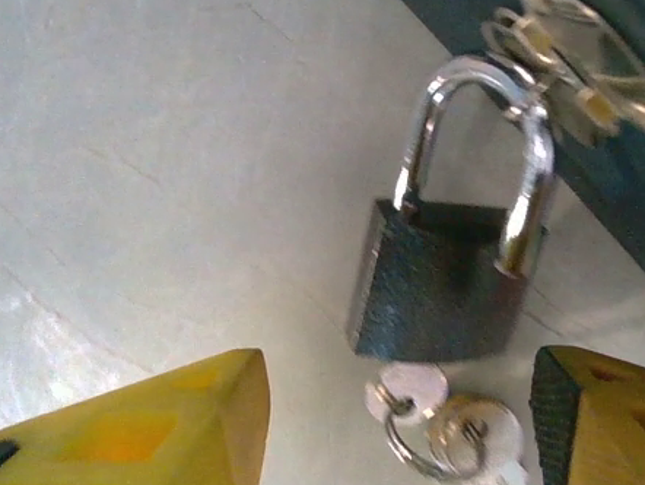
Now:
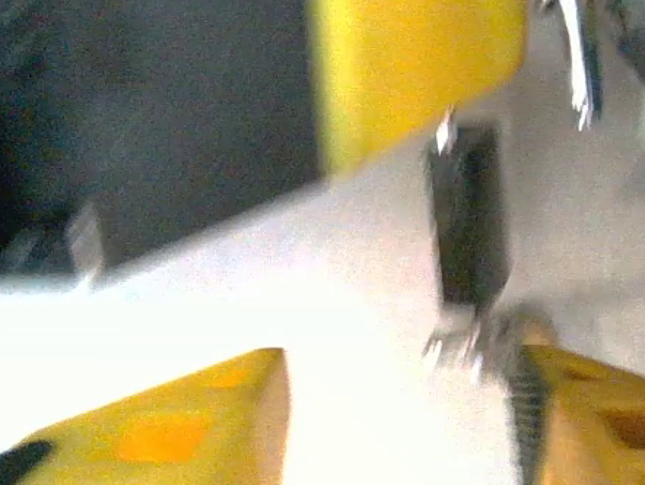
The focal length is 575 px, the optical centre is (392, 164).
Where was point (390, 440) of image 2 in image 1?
out of view
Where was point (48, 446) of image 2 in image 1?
on the gripper
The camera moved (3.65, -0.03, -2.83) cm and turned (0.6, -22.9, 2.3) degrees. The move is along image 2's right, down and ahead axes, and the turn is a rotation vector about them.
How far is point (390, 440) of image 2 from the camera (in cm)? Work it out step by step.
Same point in image 1: out of view, so can't triangulate
Depth by eye ≈ 14.2 cm
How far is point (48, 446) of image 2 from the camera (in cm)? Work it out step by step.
Same point in image 1: it moves with the camera, so can't triangulate
Depth by eye ≈ 6.3 cm
